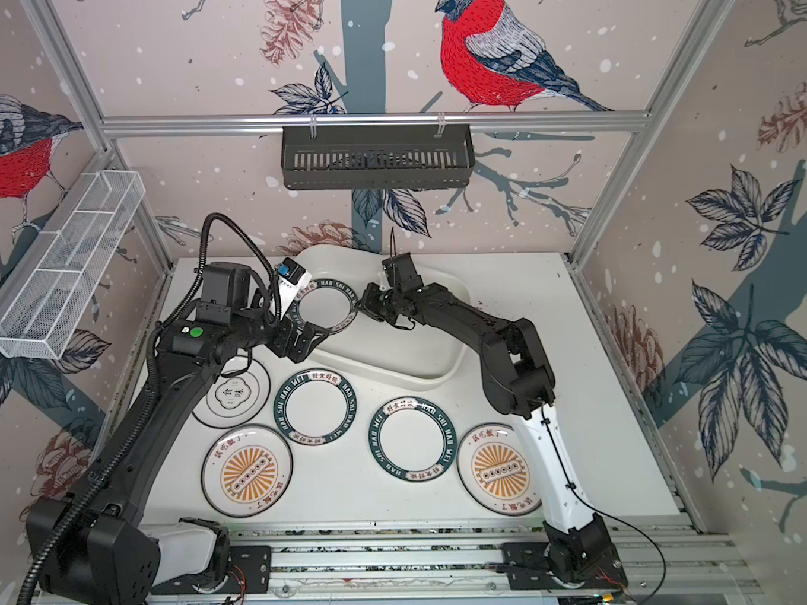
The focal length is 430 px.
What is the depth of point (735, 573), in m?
0.746
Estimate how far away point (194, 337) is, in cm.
53.8
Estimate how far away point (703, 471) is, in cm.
83.1
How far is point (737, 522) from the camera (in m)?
0.777
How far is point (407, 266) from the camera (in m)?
0.885
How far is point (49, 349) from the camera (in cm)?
64.8
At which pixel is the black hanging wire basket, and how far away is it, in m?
(337, 156), 1.080 m
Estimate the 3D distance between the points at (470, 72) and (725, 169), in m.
0.492
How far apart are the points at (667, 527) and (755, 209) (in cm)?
59.0
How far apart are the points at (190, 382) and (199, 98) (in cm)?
69.0
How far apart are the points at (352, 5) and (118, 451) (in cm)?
83.4
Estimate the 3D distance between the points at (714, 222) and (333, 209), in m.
0.795
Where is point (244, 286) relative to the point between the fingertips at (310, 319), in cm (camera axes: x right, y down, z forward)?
-7.7, -5.5, -16.4
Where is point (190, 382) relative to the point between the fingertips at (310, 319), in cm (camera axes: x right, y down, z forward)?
-11.4, 5.9, -27.3
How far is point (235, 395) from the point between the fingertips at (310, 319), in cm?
32.1
